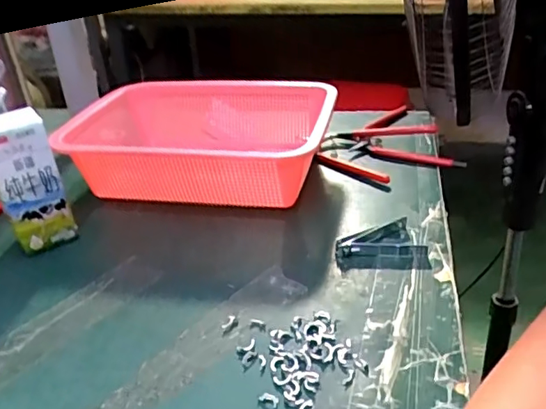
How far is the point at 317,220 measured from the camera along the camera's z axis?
0.522 m

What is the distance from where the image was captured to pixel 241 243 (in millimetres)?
492

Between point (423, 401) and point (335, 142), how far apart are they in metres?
0.367

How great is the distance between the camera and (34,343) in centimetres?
39.9

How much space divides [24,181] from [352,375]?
30.9 centimetres

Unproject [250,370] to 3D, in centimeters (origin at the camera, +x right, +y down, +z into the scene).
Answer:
(-1.5, 10.9, 35.6)

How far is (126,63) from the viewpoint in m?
1.704

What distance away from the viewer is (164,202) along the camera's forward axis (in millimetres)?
547

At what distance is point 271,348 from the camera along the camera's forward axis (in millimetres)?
368

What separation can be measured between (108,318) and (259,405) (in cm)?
14.6

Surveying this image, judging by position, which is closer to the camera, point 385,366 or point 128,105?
point 385,366

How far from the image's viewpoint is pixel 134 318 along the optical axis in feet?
1.345

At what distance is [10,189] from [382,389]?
334mm

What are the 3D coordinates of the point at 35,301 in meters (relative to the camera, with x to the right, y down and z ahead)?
(-0.189, 0.077, 0.440)

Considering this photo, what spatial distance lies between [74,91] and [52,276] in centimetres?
30.2

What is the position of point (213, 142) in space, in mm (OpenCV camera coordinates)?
(-71, -75, 652)

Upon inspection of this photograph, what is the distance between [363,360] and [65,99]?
519 mm

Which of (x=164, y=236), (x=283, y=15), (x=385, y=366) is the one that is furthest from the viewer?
(x=283, y=15)

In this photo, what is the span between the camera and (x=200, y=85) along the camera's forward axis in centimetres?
63.4

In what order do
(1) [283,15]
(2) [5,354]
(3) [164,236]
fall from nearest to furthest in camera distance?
(2) [5,354] < (3) [164,236] < (1) [283,15]

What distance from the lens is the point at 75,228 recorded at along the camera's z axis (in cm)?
50.5

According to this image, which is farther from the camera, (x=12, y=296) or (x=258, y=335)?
(x=12, y=296)

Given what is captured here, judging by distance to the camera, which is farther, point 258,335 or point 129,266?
point 129,266
